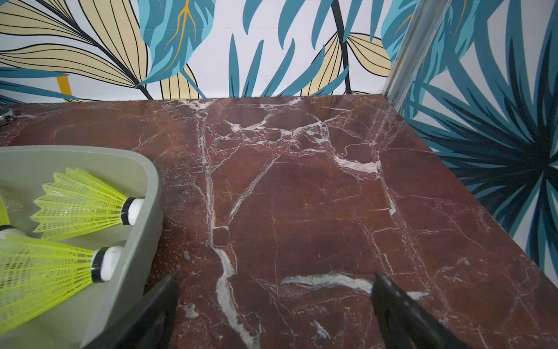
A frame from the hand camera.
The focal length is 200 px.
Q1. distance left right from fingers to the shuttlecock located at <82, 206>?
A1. left by 17.3 cm

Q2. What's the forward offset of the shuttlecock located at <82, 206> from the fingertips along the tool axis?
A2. 8.0 cm

